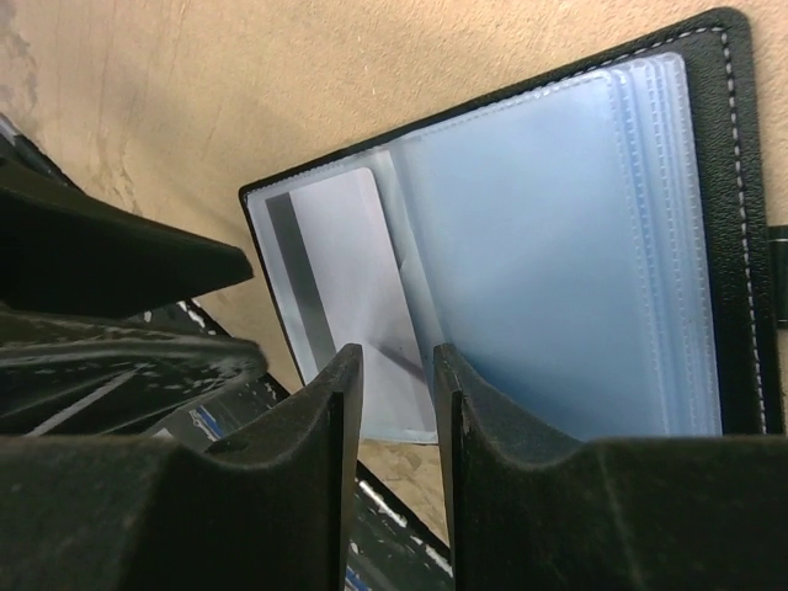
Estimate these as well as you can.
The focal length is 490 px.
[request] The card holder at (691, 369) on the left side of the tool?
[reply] no
